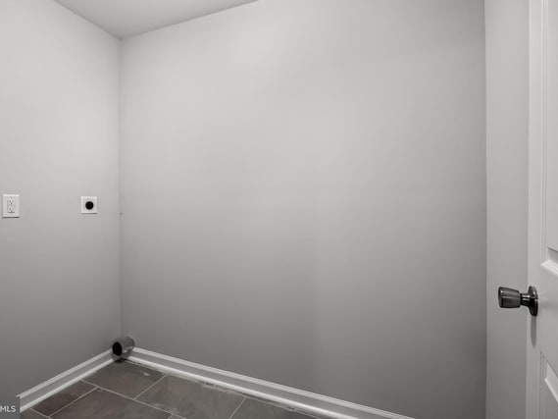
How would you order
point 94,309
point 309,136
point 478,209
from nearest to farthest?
1. point 478,209
2. point 309,136
3. point 94,309

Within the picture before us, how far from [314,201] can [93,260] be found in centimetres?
162

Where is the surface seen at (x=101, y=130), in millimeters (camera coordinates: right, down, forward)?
(-1308, -583, 1980)

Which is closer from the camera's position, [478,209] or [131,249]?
[478,209]

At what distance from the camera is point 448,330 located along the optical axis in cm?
139

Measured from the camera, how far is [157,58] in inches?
77.9

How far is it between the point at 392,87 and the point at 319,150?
48 cm

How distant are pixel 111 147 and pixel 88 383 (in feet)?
5.36

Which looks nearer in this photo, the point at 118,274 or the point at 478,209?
the point at 478,209

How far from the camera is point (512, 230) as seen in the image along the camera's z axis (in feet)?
3.21

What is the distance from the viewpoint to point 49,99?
5.43 feet

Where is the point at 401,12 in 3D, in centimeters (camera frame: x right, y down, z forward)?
(62, -100, 145)

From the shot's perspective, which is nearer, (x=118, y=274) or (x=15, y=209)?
(x=15, y=209)

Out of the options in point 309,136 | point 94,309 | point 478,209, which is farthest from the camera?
point 94,309

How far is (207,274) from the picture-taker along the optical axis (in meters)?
1.85

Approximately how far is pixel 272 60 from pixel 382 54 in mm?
623

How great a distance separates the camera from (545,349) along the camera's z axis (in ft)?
1.99

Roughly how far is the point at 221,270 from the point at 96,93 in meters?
1.56

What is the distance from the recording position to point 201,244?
1.86m

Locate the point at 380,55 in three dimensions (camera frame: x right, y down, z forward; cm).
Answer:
(52, -80, 148)

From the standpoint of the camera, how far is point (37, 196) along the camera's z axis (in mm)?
1604

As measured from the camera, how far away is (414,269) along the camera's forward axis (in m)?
1.45

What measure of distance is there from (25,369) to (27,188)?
1046mm
